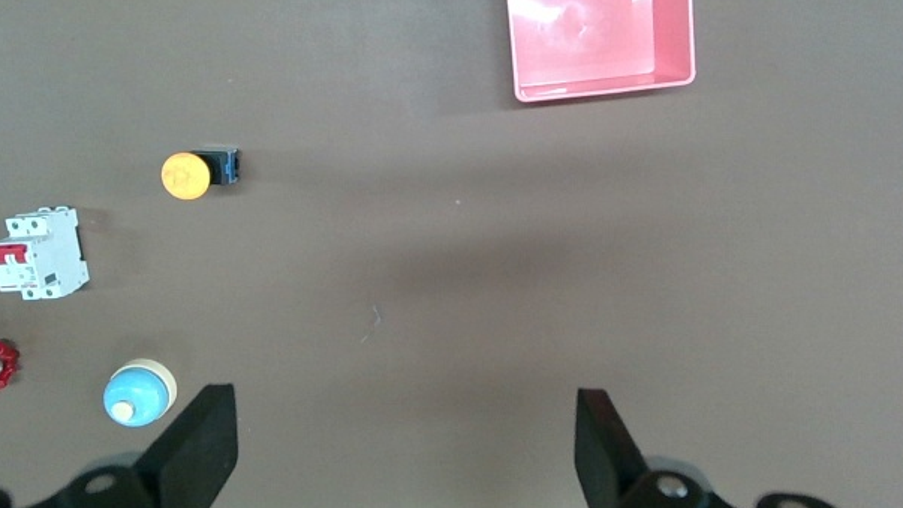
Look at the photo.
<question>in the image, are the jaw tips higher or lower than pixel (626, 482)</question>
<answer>higher</answer>
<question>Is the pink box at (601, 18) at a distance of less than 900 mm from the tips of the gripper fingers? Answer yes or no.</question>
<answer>yes</answer>
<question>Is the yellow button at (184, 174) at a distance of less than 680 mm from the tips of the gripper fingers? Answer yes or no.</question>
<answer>yes</answer>
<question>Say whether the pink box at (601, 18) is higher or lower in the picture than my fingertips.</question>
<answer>higher</answer>
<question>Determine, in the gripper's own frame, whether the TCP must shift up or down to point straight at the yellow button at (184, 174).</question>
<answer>up</answer>
